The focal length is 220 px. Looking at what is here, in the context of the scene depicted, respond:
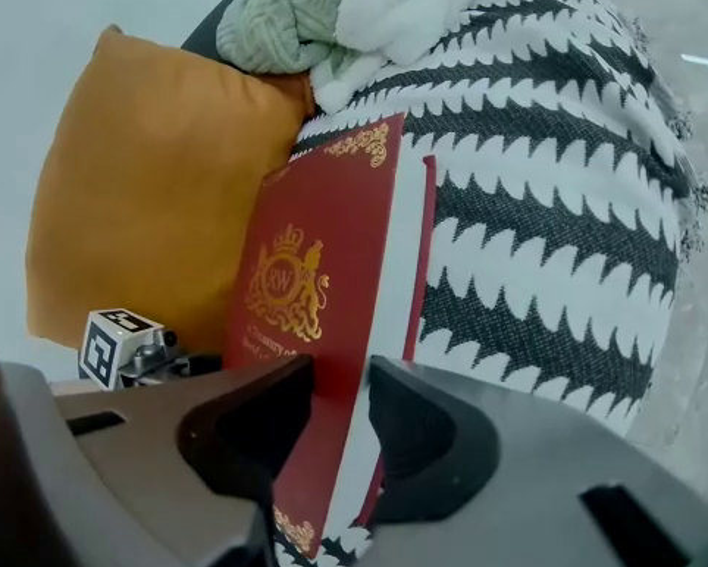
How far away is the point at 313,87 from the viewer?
24.9 centimetres

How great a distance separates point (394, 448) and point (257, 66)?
460 millimetres

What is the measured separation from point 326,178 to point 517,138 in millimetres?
129

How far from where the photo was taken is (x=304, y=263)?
0.135 metres

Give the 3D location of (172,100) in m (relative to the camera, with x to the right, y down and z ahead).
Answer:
(-0.232, -0.222, 0.172)

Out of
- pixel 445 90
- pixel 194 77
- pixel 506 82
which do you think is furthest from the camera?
pixel 194 77

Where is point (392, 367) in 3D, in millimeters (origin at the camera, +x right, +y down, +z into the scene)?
(18, 40, 102)

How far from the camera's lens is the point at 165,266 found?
0.233 metres

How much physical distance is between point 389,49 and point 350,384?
0.303 metres

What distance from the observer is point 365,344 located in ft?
0.366

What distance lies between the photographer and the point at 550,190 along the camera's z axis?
9.4 cm

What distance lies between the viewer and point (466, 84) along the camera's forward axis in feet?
0.417

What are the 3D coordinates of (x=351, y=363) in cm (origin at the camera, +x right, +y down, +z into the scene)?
(-0.1, 4.2, 11.5)

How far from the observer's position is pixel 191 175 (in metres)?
0.220

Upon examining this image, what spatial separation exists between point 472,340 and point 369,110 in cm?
23.3

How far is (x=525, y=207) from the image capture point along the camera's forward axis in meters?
0.103

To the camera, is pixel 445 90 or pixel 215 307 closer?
pixel 445 90

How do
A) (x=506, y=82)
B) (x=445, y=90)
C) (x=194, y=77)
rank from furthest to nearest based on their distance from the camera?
1. (x=194, y=77)
2. (x=445, y=90)
3. (x=506, y=82)

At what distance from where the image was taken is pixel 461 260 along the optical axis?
12.4cm

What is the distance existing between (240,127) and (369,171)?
24.8cm

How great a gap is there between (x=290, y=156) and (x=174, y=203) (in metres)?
0.176

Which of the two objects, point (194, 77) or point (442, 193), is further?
point (194, 77)
